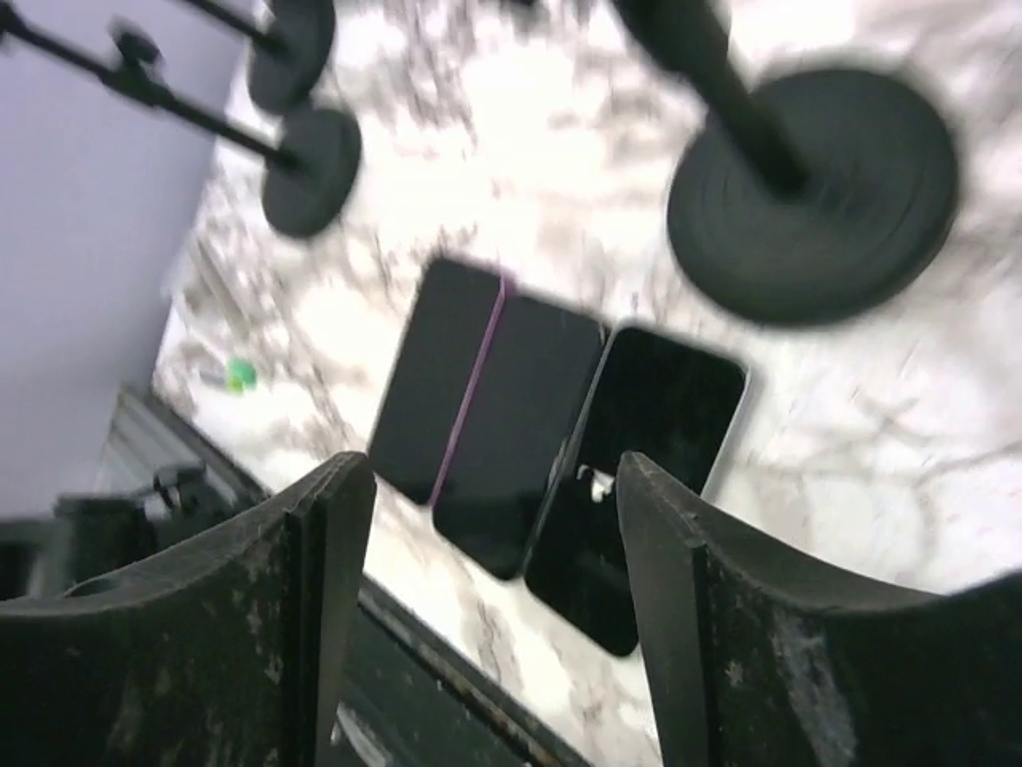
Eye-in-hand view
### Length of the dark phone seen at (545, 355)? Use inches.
6 inches.

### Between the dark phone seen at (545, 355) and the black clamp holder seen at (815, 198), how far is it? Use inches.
6 inches.

